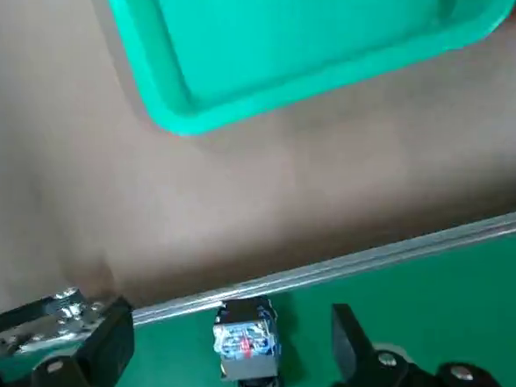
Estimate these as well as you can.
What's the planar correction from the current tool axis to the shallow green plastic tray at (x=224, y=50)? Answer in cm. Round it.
2 centimeters left / 15 centimeters up
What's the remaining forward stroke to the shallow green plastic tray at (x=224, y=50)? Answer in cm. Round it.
approx. 14 centimeters
